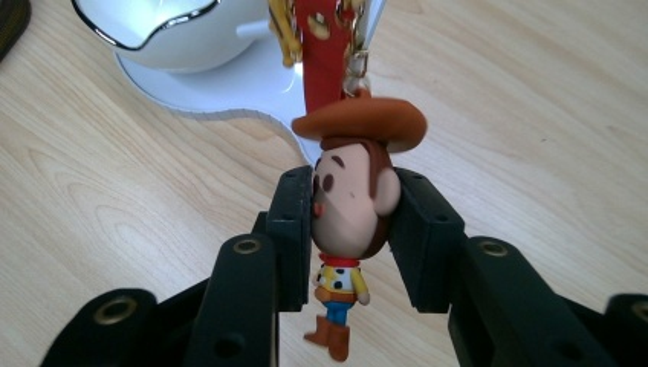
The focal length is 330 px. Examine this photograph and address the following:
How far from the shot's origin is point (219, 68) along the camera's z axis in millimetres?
255

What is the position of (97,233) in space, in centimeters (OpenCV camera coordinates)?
(-16.9, 3.6, 24.6)

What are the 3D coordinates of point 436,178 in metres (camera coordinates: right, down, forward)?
(0.086, -0.005, 0.249)

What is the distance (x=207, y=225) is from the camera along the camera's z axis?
24.6cm

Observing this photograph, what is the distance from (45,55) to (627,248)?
0.479 metres

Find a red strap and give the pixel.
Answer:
(321, 46)

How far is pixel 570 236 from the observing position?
240 millimetres

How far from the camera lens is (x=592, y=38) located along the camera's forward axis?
269 millimetres

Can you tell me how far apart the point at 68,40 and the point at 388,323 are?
34.4 cm

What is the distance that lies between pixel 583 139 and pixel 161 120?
0.330 m

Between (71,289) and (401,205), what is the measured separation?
26.1cm

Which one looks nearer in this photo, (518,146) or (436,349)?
(436,349)

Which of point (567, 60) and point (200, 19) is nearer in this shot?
point (200, 19)

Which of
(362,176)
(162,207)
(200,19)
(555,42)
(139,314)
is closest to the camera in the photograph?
(139,314)

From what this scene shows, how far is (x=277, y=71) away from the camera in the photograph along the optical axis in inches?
9.96

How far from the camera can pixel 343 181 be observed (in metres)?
0.097

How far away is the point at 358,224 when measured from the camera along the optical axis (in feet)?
0.312

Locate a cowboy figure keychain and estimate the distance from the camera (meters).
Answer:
(347, 207), 0.096 meters

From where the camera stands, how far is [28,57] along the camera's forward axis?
0.275m
